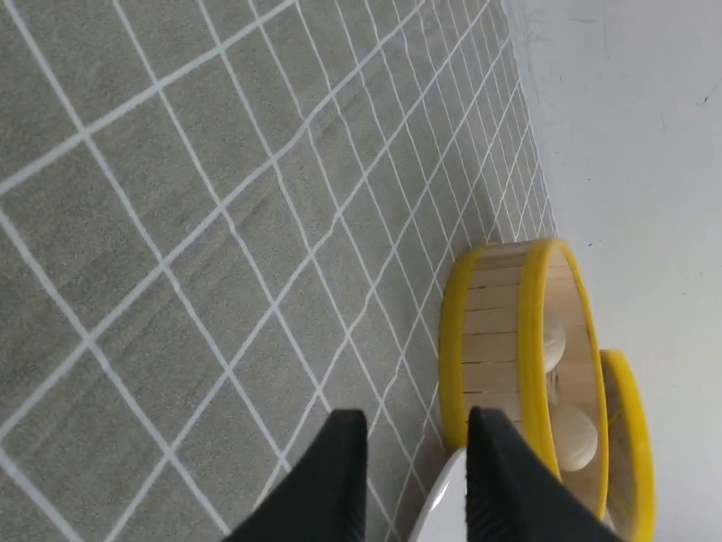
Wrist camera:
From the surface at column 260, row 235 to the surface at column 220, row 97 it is 2.1 inches.
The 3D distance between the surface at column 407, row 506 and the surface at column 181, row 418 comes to 7.1 inches.
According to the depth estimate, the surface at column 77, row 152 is 7.8 inches from the camera.
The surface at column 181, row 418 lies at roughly 8.8 inches from the camera.
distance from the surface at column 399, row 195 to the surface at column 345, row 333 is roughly 4.2 inches
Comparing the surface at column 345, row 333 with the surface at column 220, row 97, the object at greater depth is the surface at column 345, row 333.
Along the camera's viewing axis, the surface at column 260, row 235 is 10.7 inches out.
